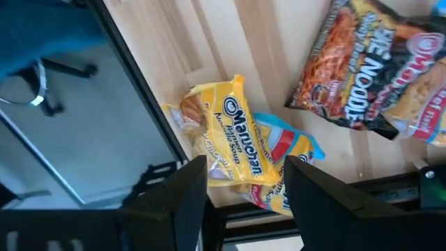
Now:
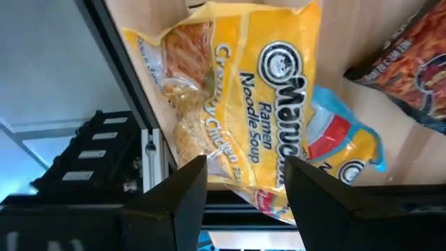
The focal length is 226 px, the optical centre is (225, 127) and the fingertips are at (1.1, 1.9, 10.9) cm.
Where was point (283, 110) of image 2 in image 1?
[237, 127]
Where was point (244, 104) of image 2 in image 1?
[221, 129]
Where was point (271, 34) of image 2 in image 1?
[225, 93]
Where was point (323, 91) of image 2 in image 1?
[271, 116]
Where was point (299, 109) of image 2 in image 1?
[245, 125]
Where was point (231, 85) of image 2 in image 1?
[212, 120]
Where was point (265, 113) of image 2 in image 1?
[231, 131]
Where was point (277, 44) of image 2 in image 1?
[227, 97]
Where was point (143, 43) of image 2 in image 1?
[171, 109]
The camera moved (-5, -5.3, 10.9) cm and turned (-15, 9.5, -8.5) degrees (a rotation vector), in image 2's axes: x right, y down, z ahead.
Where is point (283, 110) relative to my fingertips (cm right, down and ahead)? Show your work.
Same point in image 1: (237, 127)
Lens distortion: small
Corrected for the turn = (237, 127) rotated by (15, -9.5, 8.5) degrees = (203, 65)
Shift in x = 203 - 283 = -80 px
Pixels from centre = 203 - 225 = -22 px
Depth = (focal length · move right - pixels from centre · move ahead) / shift = (226 · (-5) - (-22) · 10.9) / (-80) = (-1130 - (-239.8)) / (-80) = -890.2 / (-80) = 11.1 cm
Right of the camera = (x - centre x) · depth / focal length = (283 - 225) · 11.1 / 226 = 2.8 cm
Down from the camera = (y - centre y) · depth / focal length = (110 - 127) · 11.1 / 226 = -0.8 cm
Offset = (right, down, depth) - fingertips = (2.8, -0.8, 11.1) - (1.1, 1.9, 10.9) = (1.7, -2.7, 0.2) cm
If I closed now, would that point be between the fingertips? no
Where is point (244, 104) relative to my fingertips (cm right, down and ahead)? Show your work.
Same point in image 1: (221, 129)
Lens distortion: small
Corrected for the turn = (221, 129) rotated by (15, -9.5, 8.5) degrees = (186, 65)
Shift in x = 186 - 244 = -58 px
Pixels from centre = 186 - 225 = -39 px
Depth = (focal length · move right - pixels from centre · move ahead) / shift = (226 · (-5) - (-39) · 10.9) / (-58) = (-1130 - (-425.1)) / (-58) = -704.9 / (-58) = 12.2 cm
Right of the camera = (x - centre x) · depth / focal length = (244 - 225) · 12.2 / 226 = 1.0 cm
Down from the camera = (y - centre y) · depth / focal length = (104 - 127) · 12.2 / 226 = -1.2 cm
Offset = (right, down, depth) - fingertips = (1.0, -1.2, 12.2) - (1.1, 1.9, 10.9) = (-0.1, -3.1, 1.3) cm
If I closed now, would that point be between the fingertips? no
